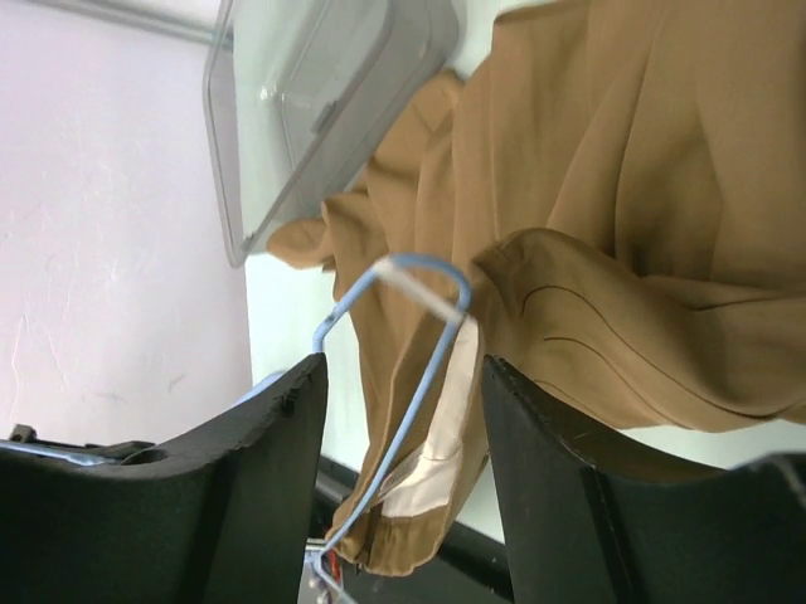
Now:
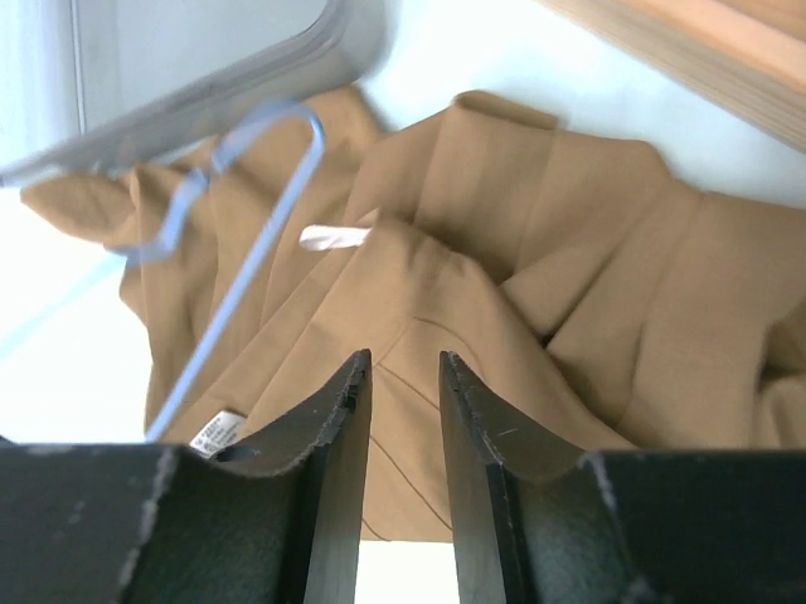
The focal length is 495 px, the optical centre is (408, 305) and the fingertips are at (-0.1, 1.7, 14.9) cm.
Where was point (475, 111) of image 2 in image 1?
[511, 22]
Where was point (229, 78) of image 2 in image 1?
[344, 91]
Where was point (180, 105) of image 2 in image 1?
[322, 125]
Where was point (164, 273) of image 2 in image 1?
[352, 264]
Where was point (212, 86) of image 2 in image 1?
[336, 101]
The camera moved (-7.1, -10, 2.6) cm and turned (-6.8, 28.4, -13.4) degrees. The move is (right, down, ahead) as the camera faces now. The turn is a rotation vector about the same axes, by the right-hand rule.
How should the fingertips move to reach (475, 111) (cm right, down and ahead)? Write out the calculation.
Match in image 1: (511, 22)
Lens distortion: small
Corrected for the turn = (511, 22) rotated by (6.8, -28.4, 13.4) degrees = (337, -53)
Disparity in y = -53 − 111 = -164 px
Pixels from centre = -53 − 305 = -358 px
Depth = (focal length × move down − pixels from centre × move ahead) ÷ disparity = (495 × (-10) − (-358) × 2.6) ÷ (-164) = (-4950 − (-930.8)) ÷ (-164) = -4019.2 ÷ (-164) = 24.5 cm
Right of the camera = (x − centre x) × depth ÷ focal length = (475 − 408) × 24.5 ÷ 495 = 3.3 cm
Down from the camera = (y − centre y) × depth ÷ focal length = (111 − 305) × 24.5 ÷ 495 = -9.6 cm
Offset = (right, down, depth) − fingertips = (3.3, -9.6, 24.5) − (-0.1, 1.7, 14.9) = (3.4, -11.3, 9.6) cm
Would the fingertips close on that exact spot? no
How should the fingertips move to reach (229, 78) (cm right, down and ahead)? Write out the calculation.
Match in image 1: (344, 91)
Lens distortion: small
Corrected for the turn = (344, 91) rotated by (6.8, -28.4, 13.4) degrees = (119, -80)
Disparity in y = -80 − 78 = -158 px
Pixels from centre = -80 − 305 = -385 px
Depth = (focal length × move down − pixels from centre × move ahead) ÷ disparity = (495 × (-10) − (-385) × 2.6) ÷ (-158) = (-4950 − (-1001)) ÷ (-158) = -3949 ÷ (-158) = 25.0 cm
Right of the camera ≈ -9.2 cm
Down from the camera ≈ -11.6 cm
Offset = (right, down, depth) − fingertips = (-9.2, -11.6, 25.0) − (-0.1, 1.7, 14.9) = (-9.1, -13.3, 10.1) cm
Would the fingertips close on that exact spot? no
